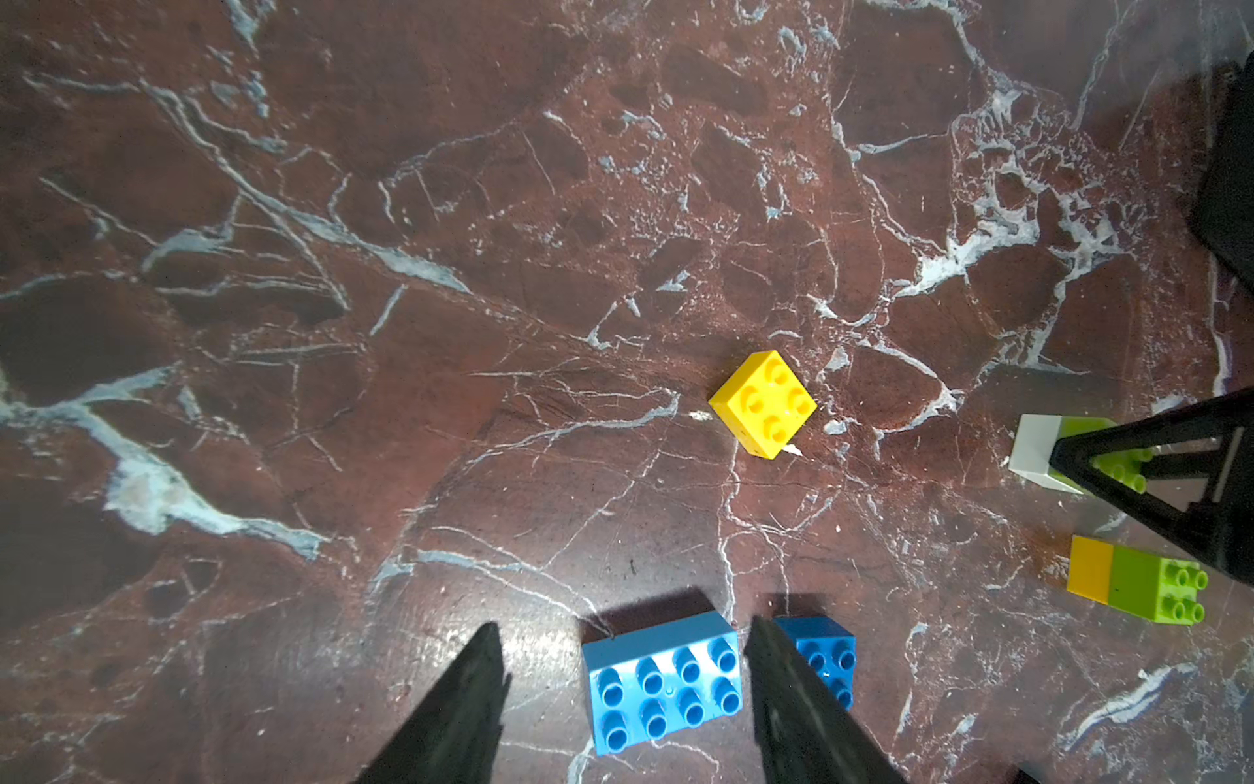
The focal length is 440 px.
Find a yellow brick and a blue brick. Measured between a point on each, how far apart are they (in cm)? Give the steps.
Yellow brick: at (764, 404), depth ≈ 18.3 cm
Blue brick: at (663, 673), depth ≈ 17.6 cm
Gap in the image plane ≈ 11.0 cm
Depth gap = 18.3 - 17.6 = 0.7 cm
Distance = √(gap in the image plane² + depth gap²) = √(11.0² + 0.7²) = 11.0 cm
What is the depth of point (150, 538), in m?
0.15
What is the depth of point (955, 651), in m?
0.24
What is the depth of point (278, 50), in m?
0.16
